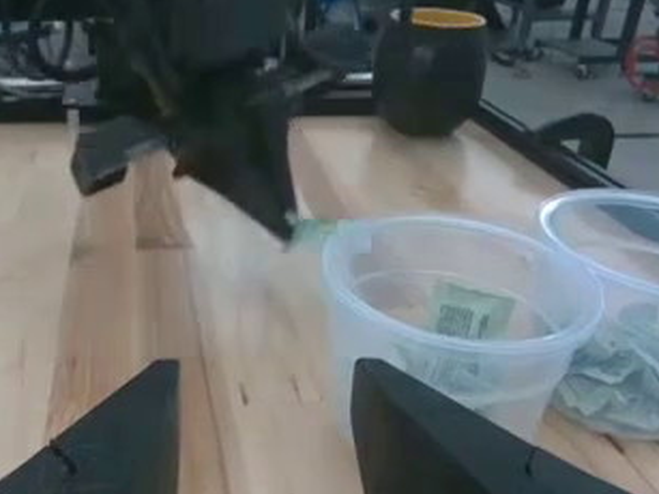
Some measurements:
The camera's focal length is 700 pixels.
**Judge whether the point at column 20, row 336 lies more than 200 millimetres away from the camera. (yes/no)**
Yes

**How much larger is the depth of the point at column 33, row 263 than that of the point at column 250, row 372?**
72 millimetres

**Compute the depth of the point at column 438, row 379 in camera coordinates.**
263 millimetres

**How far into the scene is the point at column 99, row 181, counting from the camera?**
350 millimetres

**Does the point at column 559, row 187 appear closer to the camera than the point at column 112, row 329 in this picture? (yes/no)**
No

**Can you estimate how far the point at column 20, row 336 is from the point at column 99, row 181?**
98 millimetres

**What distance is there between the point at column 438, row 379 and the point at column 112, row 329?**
194 millimetres

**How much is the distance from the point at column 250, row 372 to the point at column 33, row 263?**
175 millimetres

